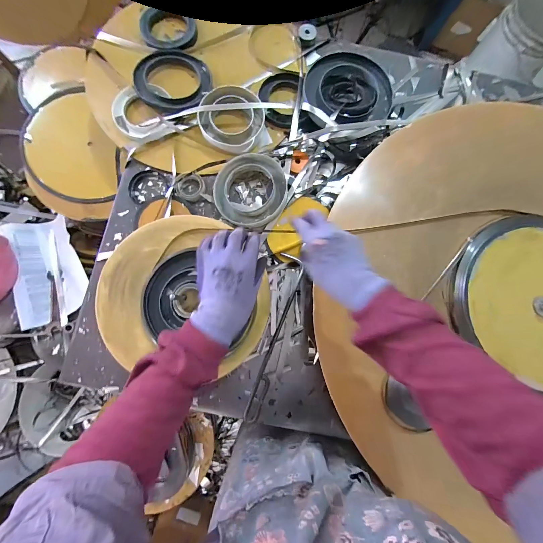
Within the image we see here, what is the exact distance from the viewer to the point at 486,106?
0.537 metres

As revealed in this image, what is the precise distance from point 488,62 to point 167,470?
2223 mm

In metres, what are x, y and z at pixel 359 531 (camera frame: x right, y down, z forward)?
(0.068, 0.201, 0.190)

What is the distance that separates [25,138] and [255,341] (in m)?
0.747

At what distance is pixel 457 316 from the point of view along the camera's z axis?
1.434 ft

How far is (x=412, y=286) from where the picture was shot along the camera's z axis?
0.446 meters

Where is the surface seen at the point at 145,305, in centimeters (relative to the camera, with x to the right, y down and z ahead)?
(-21.1, 5.7, 41.1)

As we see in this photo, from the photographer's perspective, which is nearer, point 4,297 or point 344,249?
point 344,249

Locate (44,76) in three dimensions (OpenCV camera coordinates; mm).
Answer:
(-663, -569, 719)

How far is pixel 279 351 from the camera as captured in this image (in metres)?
0.475

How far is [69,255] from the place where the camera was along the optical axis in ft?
2.256

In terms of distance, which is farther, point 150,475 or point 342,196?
point 342,196

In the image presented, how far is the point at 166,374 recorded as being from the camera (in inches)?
10.47

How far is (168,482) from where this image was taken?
0.634 m

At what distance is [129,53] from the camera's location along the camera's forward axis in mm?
537

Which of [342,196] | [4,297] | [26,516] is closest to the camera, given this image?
[26,516]

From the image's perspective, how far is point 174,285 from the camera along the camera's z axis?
42.5 cm

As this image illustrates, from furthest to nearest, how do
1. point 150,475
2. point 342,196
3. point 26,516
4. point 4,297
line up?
point 4,297
point 342,196
point 150,475
point 26,516

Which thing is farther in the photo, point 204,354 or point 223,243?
point 223,243

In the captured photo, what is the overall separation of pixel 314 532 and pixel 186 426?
0.612m

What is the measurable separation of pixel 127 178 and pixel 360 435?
647 millimetres

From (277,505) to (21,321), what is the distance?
0.712 meters

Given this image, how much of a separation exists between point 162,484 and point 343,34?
2309mm
